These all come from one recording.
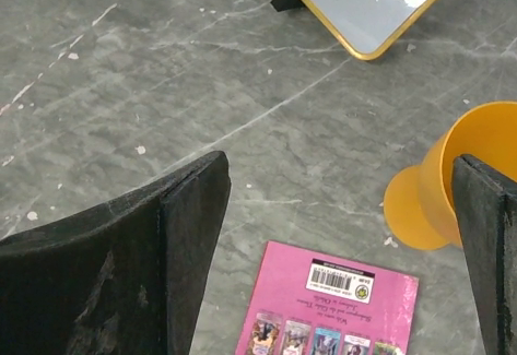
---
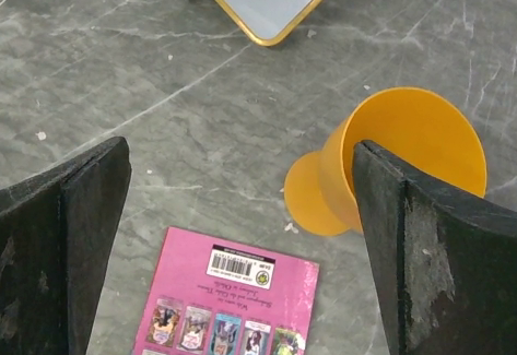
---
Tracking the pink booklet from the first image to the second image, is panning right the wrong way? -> yes
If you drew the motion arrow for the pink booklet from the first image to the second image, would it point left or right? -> left
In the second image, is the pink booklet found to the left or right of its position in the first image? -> left
